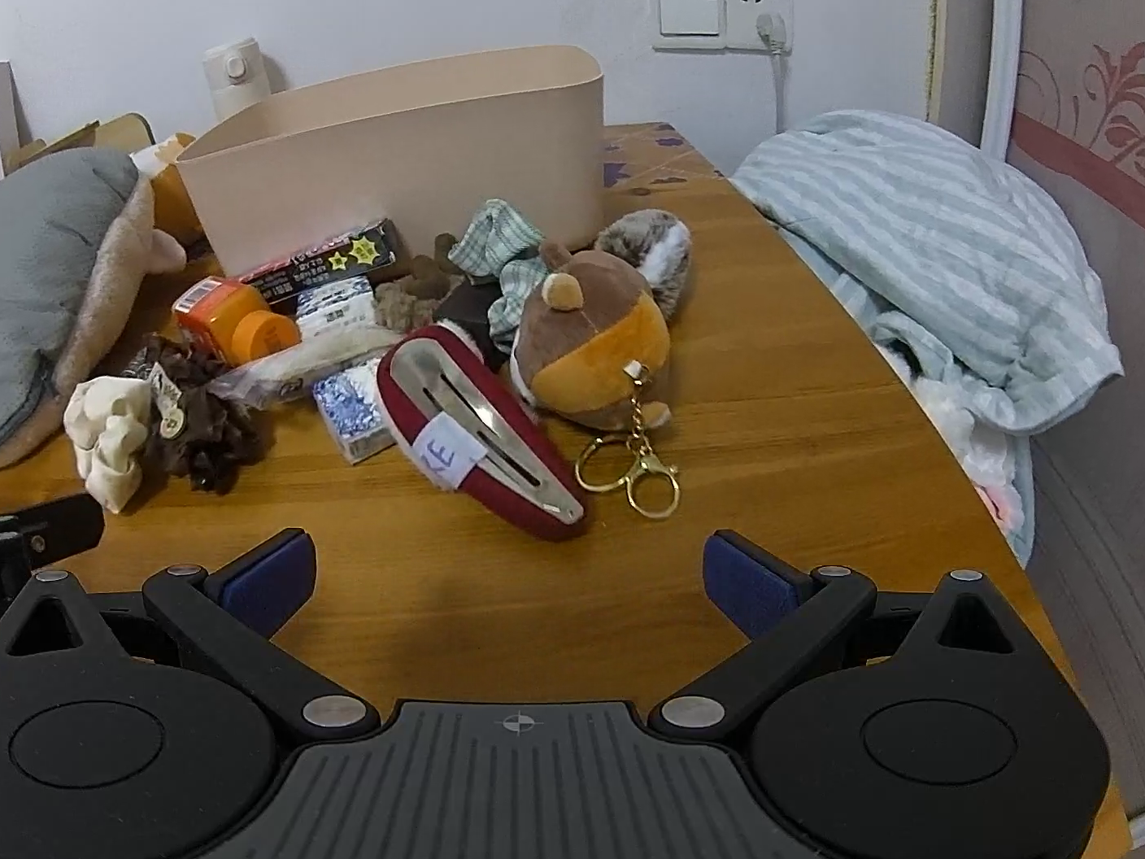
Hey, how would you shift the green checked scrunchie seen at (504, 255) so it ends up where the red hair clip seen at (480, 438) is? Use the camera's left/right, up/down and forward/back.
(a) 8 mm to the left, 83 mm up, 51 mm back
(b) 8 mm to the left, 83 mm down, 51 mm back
b

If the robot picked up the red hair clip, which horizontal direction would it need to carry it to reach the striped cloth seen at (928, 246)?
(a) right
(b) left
a

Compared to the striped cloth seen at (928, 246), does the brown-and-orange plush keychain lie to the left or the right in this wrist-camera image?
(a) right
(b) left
b

